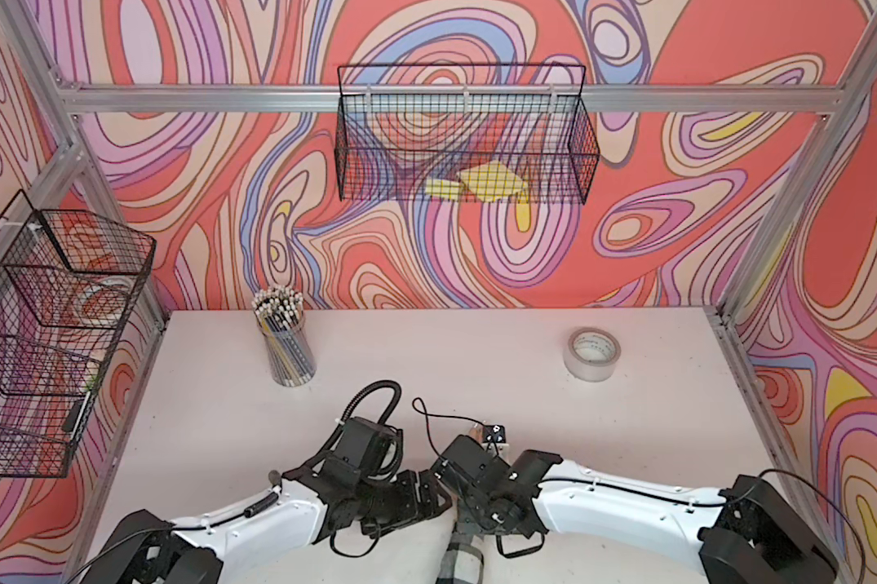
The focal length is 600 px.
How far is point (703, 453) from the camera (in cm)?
102.5
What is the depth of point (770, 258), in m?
1.14
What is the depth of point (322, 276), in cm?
119.6
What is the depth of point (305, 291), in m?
1.22
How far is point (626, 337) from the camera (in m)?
1.20
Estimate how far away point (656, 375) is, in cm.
112.7
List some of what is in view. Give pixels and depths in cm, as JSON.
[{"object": "yellow sticky notes", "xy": [491, 180], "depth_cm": 92.6}]
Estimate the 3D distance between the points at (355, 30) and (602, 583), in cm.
88.4
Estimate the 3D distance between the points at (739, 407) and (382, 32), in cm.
88.6
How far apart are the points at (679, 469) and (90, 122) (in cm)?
110.8
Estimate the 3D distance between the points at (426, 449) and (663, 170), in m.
0.69
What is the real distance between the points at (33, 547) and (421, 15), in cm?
95.0
